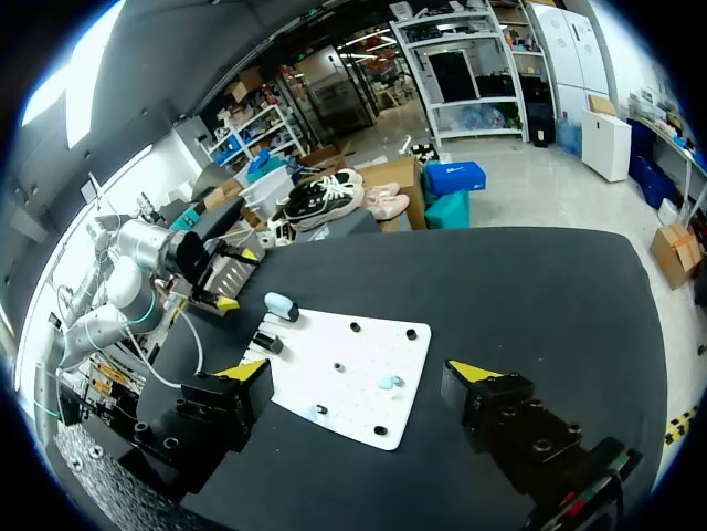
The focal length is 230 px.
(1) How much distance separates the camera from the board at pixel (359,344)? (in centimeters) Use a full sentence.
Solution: The board at pixel (359,344) has a depth from the camera of 29.7 cm.
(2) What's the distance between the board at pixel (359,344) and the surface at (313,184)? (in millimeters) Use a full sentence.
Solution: The direct distance between the board at pixel (359,344) and the surface at (313,184) works out to 719 mm.
